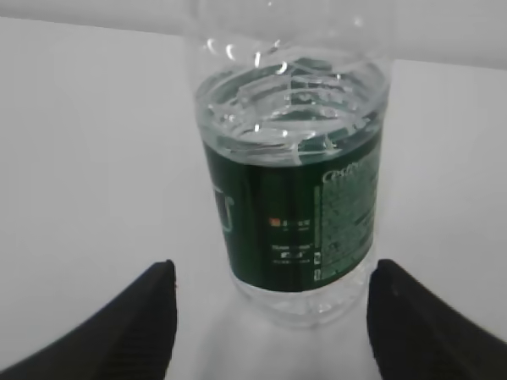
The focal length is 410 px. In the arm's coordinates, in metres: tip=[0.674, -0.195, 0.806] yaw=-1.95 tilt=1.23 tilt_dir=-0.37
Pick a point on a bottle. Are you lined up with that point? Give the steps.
Bottle: pixel (292, 195)
Spot straight below the gripper: (272, 354)
Gap right in the picture: about 0.008 m
Gap up in the picture: about 0.016 m
Picture right, in the arm's axes = (cos(yaw), sin(yaw)) = (cos(-1.95), sin(-1.95)) = (-0.370, -0.929)
Picture up, in the arm's axes = (-sin(yaw), cos(yaw)) = (0.929, -0.370)
Move = gap right * picture right + gap up * picture up = 0.008 * (-0.370, -0.929) + 0.016 * (0.929, -0.370) = (0.012, -0.013) m
Target = tip + move = (0.674, -0.195) + (0.012, -0.013) = (0.686, -0.208) m
Distance to move = sqrt(0.012^2 + (-0.013)^2) = 0.018 m
Lined up (within 0.02 m)? 0.018 < 0.02, so yes
